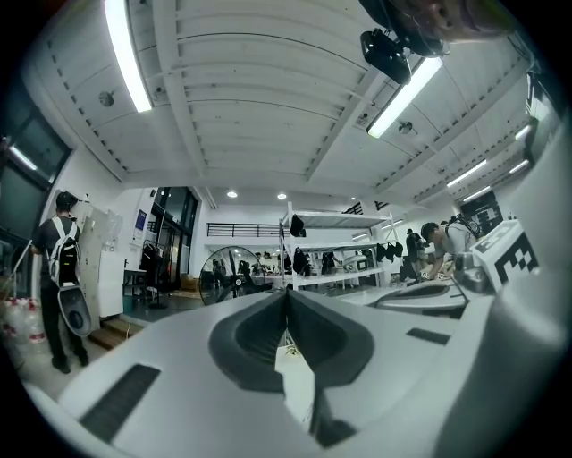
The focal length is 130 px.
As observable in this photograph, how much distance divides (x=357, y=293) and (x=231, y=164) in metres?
3.106

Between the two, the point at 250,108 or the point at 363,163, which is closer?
the point at 250,108

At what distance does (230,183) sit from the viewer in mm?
2223

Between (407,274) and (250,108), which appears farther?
(407,274)

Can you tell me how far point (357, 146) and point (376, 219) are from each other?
50.00 inches

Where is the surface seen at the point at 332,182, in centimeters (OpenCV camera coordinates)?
(98.1, -91.2, 270.7)

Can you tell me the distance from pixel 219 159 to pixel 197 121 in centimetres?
74.9

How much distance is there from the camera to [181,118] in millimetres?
1054

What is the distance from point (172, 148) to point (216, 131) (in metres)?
0.834

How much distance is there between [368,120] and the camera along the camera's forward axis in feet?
4.501

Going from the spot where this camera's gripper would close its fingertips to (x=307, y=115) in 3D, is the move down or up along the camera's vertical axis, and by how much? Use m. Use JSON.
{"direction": "up", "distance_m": 1.420}

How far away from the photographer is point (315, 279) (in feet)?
4.866

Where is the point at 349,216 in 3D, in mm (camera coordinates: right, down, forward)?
(949, -132, 1883)

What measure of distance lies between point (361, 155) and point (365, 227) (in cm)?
144.3

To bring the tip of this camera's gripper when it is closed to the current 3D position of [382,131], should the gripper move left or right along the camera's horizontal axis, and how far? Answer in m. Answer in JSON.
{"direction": "right", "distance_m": 1.144}

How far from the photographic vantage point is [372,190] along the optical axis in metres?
2.949

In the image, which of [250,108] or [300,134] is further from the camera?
[300,134]

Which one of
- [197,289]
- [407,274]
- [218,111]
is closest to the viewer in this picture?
[218,111]

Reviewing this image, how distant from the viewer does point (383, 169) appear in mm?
2352

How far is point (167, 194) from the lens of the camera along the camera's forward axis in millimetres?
3673

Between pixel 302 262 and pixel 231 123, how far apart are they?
191.9 centimetres

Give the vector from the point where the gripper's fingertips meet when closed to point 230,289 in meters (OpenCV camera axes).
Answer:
(-0.577, 0.599, 1.141)

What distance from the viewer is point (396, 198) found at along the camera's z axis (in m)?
3.237

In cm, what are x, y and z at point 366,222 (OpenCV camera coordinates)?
(145.7, -6.4, 221.1)

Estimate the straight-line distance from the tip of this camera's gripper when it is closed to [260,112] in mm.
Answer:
1879

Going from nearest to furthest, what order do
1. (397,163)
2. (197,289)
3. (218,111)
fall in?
(218,111)
(397,163)
(197,289)

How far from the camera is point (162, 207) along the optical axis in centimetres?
339.9
